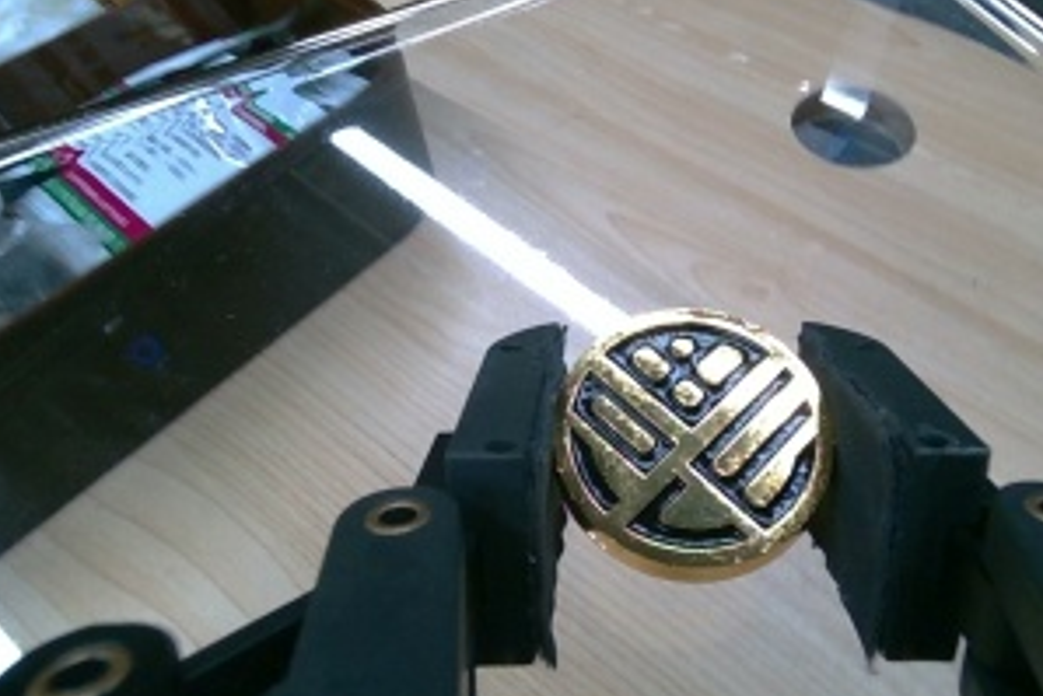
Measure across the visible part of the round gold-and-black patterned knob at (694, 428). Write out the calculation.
Actual size: about 3.1 cm
Edge pixels: (694, 313), (694, 575)
Size in the image = 575 - 313 = 262 px
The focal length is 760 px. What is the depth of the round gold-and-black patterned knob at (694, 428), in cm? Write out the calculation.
Distance = focal length * actual size / size in the image = 760 * 3.1 / 262 = 9.0 cm
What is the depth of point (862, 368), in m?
0.086
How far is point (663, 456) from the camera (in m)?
0.087
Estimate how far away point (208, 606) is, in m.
0.206
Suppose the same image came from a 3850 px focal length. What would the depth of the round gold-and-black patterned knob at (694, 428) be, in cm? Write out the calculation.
Distance = focal length * actual size / size in the image = 3850 * 3.1 / 262 = 45.6 cm
